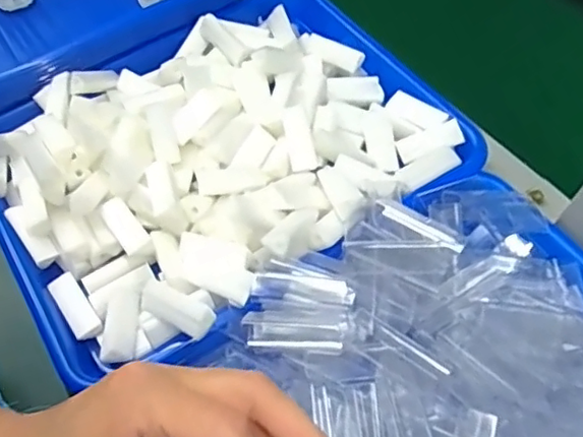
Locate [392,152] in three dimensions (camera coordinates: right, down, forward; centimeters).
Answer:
(7.2, -4.9, 45.8)

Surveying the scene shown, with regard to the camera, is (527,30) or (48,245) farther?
(527,30)

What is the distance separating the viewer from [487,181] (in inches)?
17.37

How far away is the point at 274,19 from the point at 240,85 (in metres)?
0.083

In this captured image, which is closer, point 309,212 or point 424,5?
point 309,212

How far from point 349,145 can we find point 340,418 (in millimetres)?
201

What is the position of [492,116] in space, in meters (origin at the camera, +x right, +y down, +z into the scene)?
(0.345, -0.180, 1.109)

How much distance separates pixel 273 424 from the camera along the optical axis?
248 mm

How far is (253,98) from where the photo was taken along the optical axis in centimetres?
48.1

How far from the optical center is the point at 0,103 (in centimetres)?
45.3

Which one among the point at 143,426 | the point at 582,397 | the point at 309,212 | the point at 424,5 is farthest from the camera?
the point at 424,5

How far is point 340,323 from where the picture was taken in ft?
1.168

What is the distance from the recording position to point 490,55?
3.495 feet

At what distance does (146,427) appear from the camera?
9.09 inches

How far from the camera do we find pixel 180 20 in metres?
0.506

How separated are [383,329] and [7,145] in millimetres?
292

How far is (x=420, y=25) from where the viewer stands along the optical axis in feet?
3.420

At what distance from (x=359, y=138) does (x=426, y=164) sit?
53 mm

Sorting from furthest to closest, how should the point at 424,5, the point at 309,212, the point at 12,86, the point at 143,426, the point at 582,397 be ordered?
1. the point at 424,5
2. the point at 12,86
3. the point at 309,212
4. the point at 582,397
5. the point at 143,426

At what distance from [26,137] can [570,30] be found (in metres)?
0.913

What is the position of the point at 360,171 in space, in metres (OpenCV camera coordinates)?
(0.046, -0.033, 0.428)

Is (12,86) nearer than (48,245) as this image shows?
No

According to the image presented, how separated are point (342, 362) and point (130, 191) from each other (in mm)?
175
